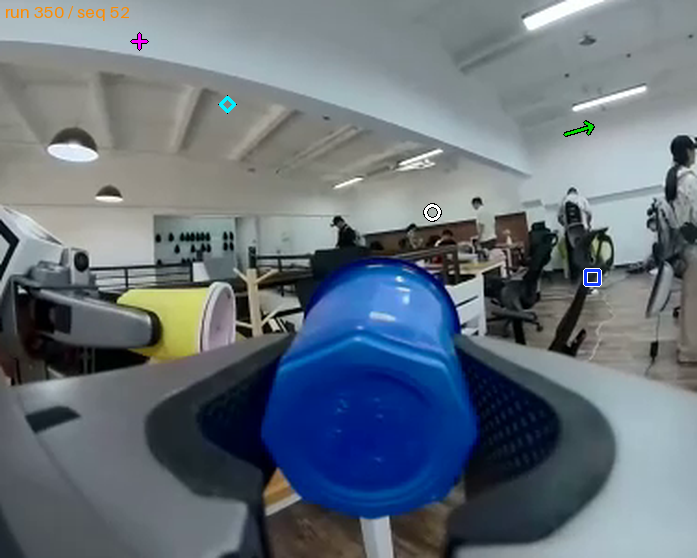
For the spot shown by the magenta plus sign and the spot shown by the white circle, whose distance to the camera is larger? the spot shown by the white circle
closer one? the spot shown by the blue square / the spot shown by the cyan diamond the spot shown by the blue square
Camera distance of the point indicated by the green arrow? 3.45 metres
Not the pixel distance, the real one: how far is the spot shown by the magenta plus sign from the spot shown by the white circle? 5.99 metres
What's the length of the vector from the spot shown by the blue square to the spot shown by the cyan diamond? 5.44 metres
